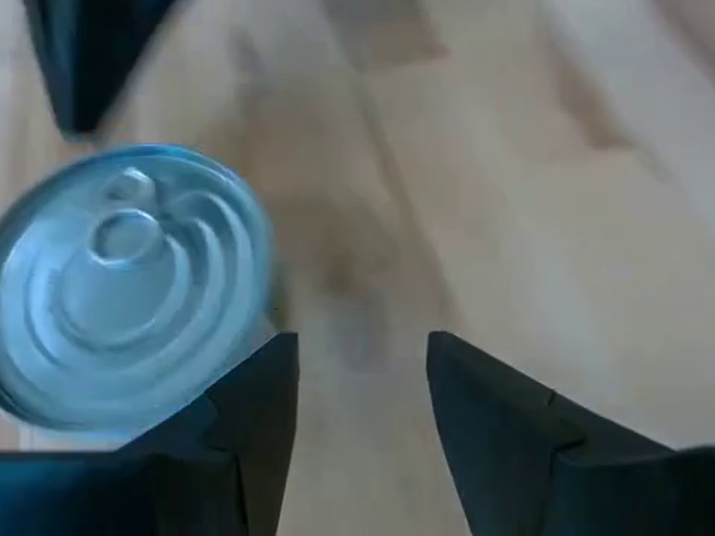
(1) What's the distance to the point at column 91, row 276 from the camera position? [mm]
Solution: From where the picture was taken, the point at column 91, row 276 is about 128 mm away.
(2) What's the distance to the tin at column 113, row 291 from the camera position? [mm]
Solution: From where the picture was taken, the tin at column 113, row 291 is about 127 mm away.
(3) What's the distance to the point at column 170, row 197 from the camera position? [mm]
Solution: From where the picture was taken, the point at column 170, row 197 is about 139 mm away.
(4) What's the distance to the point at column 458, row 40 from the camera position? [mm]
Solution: From where the picture was taken, the point at column 458, row 40 is about 212 mm away.
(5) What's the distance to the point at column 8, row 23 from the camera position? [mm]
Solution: From where the picture was taken, the point at column 8, row 23 is about 224 mm away.
